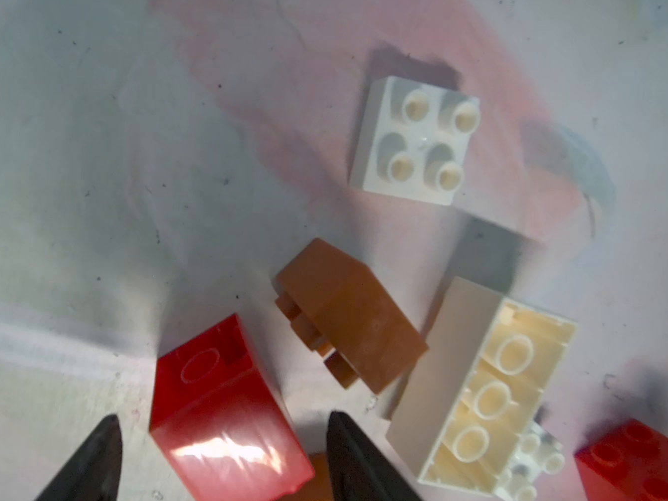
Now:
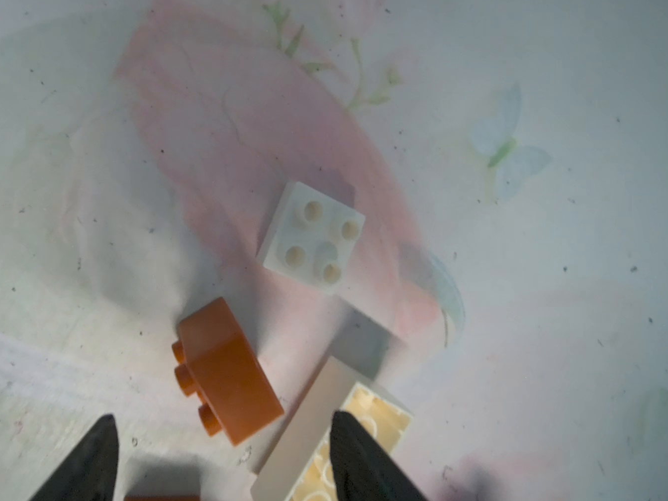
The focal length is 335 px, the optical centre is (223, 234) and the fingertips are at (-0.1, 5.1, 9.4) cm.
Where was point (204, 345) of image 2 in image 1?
[320, 292]
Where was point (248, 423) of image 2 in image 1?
[388, 366]
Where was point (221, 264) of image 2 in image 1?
[309, 201]
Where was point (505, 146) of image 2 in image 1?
out of view
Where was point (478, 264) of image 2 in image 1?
[626, 125]
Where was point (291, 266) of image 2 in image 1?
[398, 181]
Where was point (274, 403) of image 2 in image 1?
[417, 339]
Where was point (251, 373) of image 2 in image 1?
[383, 312]
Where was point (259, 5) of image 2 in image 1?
out of view
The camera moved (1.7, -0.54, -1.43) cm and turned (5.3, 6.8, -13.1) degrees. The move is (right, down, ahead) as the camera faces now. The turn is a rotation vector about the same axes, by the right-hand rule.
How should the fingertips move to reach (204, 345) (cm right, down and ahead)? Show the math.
In image 1: (320, 292)
Lens distortion: small
With the camera's turn undone = (320, 292) rotated by (-5.3, -6.8, 13.1) degrees = (261, 339)
Shift in x = 261 - 204 = 57 px
Pixels from centre = 261 - 223 = 38 px
Depth = (focal length * move right - pixels from centre * move ahead) / shift = (335 * 1.7 - 38 * (-1.43)) / 57 = (569.5 - (-54.34)) / 57 = 623.84 / 57 = 10.9 cm
Right of the camera ~ -0.6 cm
Down from the camera ~ 3.3 cm
From the fingertips = (right, down, depth) - fingertips = (-0.6, 3.3, 10.9) - (-0.1, 5.1, 9.4) = (-0.5, -1.8, 1.5) cm
Is that point where the fingertips would close? no
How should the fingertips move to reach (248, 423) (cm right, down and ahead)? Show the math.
In image 1: (388, 366)
Lens distortion: small
With the camera's turn undone = (388, 366) rotated by (-5.3, -6.8, 13.1) degrees = (311, 426)
Shift in x = 311 - 248 = 63 px
Pixels from centre = 311 - 223 = 88 px
Depth = (focal length * move right - pixels from centre * move ahead) / shift = (335 * 1.7 - 88 * (-1.43)) / 63 = (569.5 - (-125.84)) / 63 = 695.34 / 63 = 11.0 cm
Right of the camera ~ 0.8 cm
Down from the camera ~ 5.8 cm
From the fingertips = (right, down, depth) - fingertips = (0.8, 5.8, 11.0) - (-0.1, 5.1, 9.4) = (0.9, 0.7, 1.6) cm
Is that point where the fingertips would close? maybe
